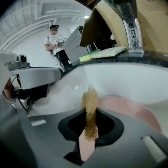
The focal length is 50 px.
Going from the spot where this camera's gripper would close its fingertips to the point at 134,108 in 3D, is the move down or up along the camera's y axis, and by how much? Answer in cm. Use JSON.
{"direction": "down", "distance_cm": 2.8}

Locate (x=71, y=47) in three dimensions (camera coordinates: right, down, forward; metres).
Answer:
(-0.172, -0.458, 0.556)

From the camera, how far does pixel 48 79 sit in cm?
7.6

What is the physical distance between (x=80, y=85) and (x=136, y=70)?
20.9 centimetres

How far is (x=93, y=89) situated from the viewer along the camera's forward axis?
99mm

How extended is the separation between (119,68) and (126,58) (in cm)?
3.5

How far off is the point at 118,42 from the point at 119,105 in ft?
0.837

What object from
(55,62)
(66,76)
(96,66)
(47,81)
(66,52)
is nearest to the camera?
(47,81)

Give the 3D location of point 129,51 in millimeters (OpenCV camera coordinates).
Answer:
(122, -93, 87)

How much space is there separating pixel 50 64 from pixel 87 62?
1.902 metres

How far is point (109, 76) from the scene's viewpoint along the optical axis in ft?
0.484

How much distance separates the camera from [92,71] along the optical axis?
20.5cm

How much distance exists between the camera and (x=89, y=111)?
0.086 m

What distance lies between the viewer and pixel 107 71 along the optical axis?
144mm

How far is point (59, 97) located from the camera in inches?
7.48

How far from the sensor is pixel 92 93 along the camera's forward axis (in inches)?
3.82

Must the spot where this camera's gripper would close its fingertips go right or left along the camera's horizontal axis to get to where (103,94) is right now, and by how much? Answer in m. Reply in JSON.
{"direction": "right", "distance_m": 0.073}

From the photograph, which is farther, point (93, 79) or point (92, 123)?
point (93, 79)

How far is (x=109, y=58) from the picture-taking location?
0.351 ft

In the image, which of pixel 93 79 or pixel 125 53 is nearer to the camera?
pixel 125 53

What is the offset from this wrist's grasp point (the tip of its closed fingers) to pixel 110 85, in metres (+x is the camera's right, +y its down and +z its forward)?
(0.083, -0.045, 0.055)

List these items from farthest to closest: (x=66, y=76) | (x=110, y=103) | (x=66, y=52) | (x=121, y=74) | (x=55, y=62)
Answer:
1. (x=55, y=62)
2. (x=66, y=52)
3. (x=66, y=76)
4. (x=110, y=103)
5. (x=121, y=74)

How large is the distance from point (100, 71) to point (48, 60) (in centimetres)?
199.5

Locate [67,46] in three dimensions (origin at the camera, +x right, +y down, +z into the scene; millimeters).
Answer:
(-242, -518, 582)

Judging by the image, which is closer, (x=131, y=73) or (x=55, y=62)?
(x=131, y=73)

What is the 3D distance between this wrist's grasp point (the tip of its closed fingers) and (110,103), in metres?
0.092

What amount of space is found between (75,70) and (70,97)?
0.411 feet
